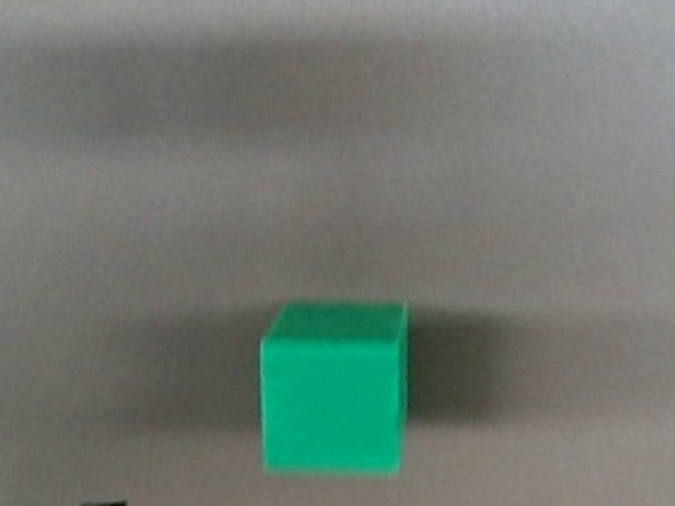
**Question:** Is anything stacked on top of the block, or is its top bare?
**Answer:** Its top is bare, with nothing stacked on it.

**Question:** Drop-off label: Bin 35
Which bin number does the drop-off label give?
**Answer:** Bin 35

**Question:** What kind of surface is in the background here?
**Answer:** It's a plain, greyish surface with soft shadows across it.

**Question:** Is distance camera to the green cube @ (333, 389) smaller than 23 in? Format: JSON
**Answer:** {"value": true}

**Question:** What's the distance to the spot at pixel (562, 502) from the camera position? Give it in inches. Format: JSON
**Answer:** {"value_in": 10.9}

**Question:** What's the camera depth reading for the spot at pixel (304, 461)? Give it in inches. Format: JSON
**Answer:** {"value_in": 9.5}

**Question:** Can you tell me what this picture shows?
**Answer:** A bright green cube sits on a plain grey surface, with soft dark shadows on either side of it.

